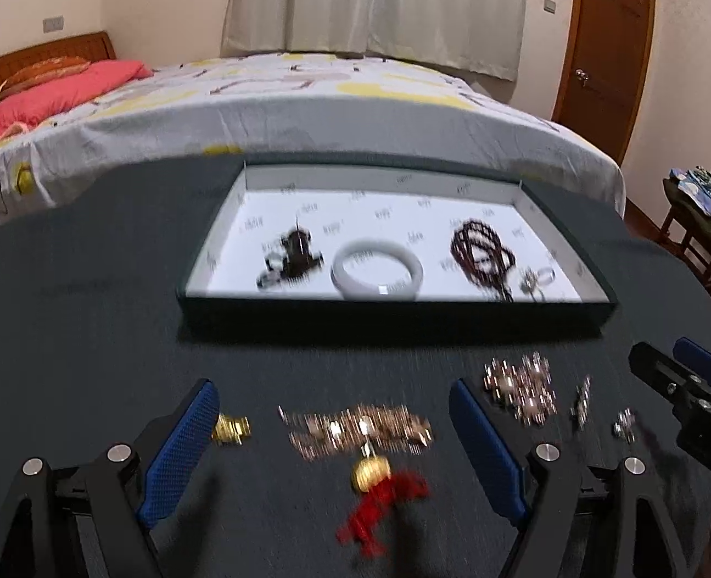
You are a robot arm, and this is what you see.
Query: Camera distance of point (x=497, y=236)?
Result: Around 29.8 cm.
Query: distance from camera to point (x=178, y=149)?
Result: Around 50.7 cm.
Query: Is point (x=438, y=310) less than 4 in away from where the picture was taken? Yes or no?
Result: No.
